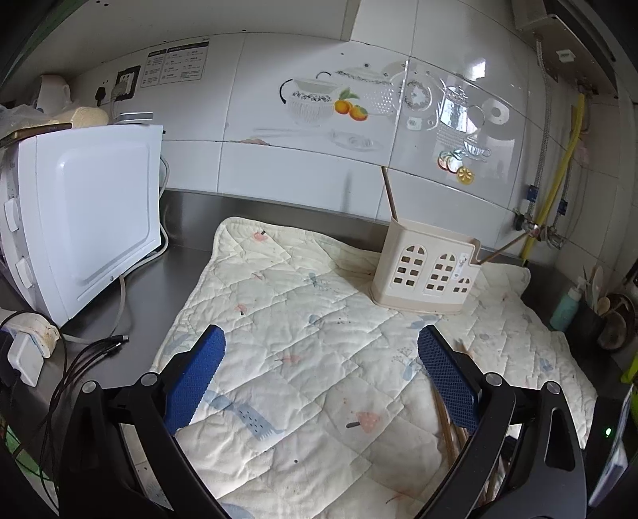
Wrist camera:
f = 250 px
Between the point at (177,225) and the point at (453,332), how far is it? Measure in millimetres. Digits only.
586

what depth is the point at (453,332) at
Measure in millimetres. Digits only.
366

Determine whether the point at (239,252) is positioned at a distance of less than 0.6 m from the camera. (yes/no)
Yes

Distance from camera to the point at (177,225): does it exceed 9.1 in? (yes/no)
Yes

